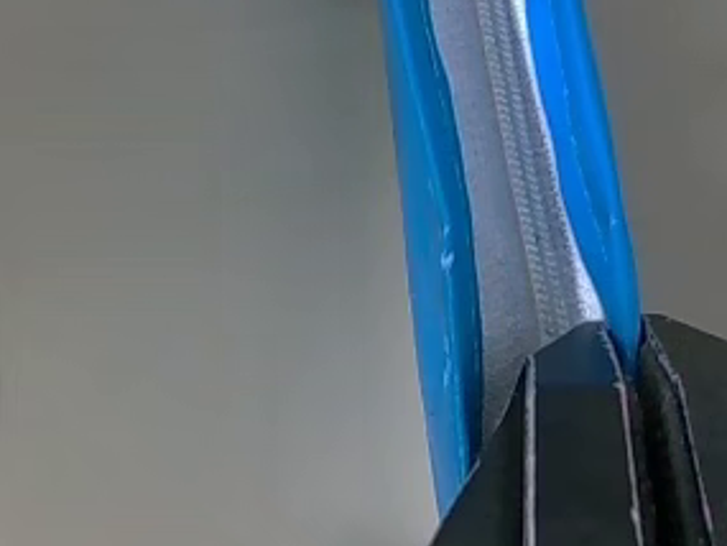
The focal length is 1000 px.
(1) Out of the spot at pixel (x=506, y=243) and the spot at pixel (x=8, y=312), which one is the farther away?
Solution: spot at pixel (x=8, y=312)
(2) What's the distance between the spot at pixel (x=59, y=531) and the spot at pixel (x=8, y=312)? In cm, please. Leave out the unit.
Solution: 4.1
(3) Camera distance of the spot at pixel (x=177, y=322)? In cm, please. Leave out the unit.
Solution: 18.5
(4) Can you tell how far the spot at pixel (x=353, y=274) is from the camera? In cm, please. Leave out the unit.
Solution: 18.0
